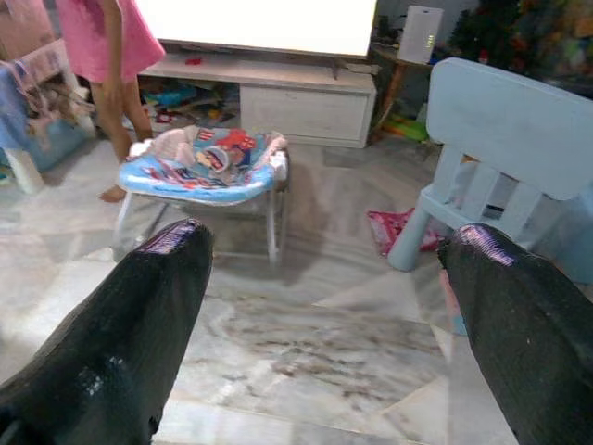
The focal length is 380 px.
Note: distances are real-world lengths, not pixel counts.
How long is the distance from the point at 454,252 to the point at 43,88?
1.608 meters

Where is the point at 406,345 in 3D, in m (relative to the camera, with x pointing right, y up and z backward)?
(0.281, -0.325, -0.963)

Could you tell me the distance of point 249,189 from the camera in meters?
0.875

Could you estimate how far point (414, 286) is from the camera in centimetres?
110.8

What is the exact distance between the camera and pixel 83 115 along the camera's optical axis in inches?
58.74

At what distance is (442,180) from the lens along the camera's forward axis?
0.932 m

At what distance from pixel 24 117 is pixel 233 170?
686 mm

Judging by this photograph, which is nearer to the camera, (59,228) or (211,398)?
(211,398)

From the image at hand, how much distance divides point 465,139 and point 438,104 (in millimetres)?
97

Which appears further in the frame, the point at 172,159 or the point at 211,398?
the point at 172,159

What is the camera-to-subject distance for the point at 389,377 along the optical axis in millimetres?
899

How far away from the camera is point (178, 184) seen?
875 mm

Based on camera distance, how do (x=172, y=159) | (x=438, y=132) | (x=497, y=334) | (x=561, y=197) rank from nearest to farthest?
(x=497, y=334)
(x=561, y=197)
(x=438, y=132)
(x=172, y=159)

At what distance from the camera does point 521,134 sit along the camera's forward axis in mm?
728

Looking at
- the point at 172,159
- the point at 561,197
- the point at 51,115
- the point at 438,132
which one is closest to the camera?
the point at 561,197

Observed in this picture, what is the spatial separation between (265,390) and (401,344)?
36.3 cm

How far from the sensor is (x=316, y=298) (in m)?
1.056

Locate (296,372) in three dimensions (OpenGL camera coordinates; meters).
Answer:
(-0.001, -0.365, -0.894)

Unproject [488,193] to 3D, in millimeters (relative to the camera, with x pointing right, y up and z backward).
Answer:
(434, 56, -848)

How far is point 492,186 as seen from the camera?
83.0cm

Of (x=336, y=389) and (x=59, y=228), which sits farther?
(x=59, y=228)

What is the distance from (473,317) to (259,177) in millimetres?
875

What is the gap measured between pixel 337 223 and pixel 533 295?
1.234 metres
